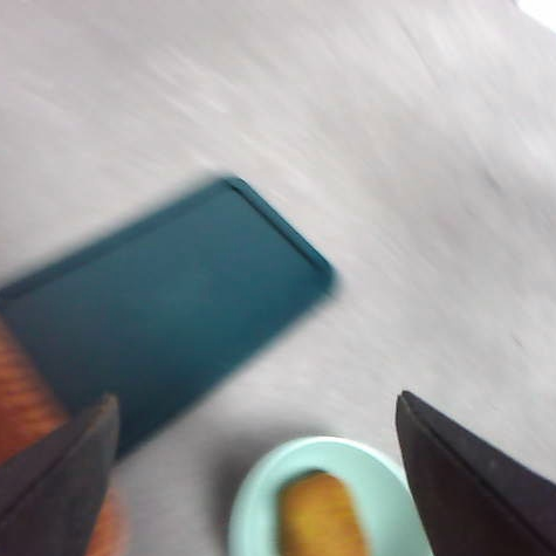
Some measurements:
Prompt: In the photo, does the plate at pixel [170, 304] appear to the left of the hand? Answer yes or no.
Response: Yes.

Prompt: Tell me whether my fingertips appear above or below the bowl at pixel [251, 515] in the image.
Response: Above.

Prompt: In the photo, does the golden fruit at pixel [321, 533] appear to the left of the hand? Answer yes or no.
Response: No.

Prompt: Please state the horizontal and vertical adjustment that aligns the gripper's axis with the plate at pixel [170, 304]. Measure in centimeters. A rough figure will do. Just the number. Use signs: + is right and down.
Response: -7, 9

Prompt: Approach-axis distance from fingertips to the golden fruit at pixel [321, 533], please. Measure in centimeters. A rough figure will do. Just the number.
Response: 14

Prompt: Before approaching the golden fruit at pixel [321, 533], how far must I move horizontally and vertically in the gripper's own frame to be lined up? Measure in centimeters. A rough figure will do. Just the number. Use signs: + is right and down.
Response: 4, 18

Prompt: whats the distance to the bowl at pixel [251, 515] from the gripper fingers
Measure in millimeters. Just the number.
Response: 259

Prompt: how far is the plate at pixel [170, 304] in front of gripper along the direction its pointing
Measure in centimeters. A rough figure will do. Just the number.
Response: 29

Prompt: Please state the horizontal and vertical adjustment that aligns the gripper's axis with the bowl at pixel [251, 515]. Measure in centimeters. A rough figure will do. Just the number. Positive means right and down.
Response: -1, 20

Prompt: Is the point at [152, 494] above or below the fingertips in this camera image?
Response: Below.

